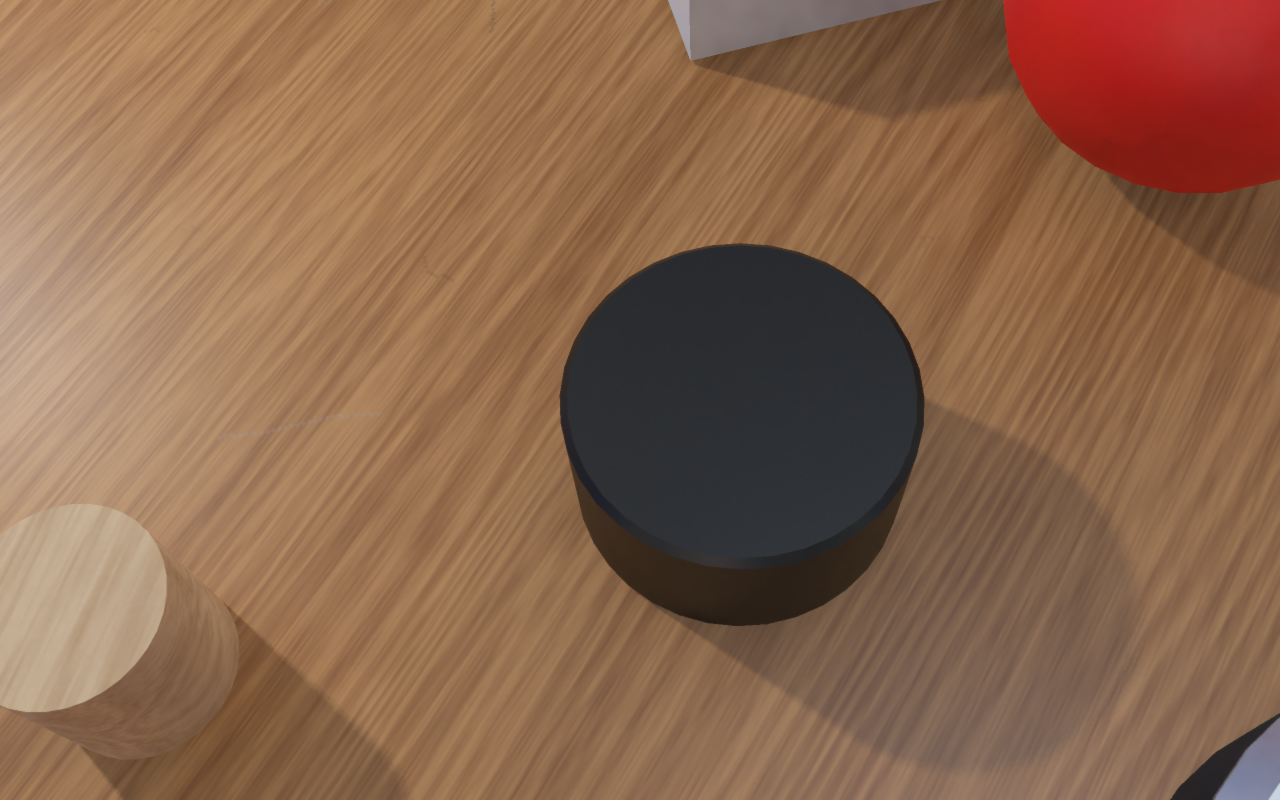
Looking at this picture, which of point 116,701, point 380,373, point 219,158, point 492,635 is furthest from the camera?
point 219,158

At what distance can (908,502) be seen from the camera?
0.676ft

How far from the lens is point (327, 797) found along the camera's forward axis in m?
0.190

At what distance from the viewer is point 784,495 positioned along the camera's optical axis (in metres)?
0.177

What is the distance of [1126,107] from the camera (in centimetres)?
19.7

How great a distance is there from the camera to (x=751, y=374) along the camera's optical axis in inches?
7.32

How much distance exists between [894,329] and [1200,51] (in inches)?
2.30

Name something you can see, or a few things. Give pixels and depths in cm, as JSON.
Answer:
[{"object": "cylinder", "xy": [109, 634], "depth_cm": 17.1}]

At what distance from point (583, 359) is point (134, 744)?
0.084 meters

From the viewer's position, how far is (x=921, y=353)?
21.8 cm

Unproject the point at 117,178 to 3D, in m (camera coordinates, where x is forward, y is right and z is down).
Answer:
(0.242, -0.097, -0.041)

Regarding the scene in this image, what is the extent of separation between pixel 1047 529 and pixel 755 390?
5.5 cm

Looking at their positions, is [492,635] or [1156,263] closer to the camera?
[492,635]

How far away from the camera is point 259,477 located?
0.701 feet

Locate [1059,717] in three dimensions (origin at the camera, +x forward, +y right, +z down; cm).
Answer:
(19.0, 6.1, 4.6)

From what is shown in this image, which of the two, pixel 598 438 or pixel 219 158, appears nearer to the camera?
pixel 598 438

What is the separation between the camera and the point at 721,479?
17.9cm

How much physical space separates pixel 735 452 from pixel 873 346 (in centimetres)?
2.6
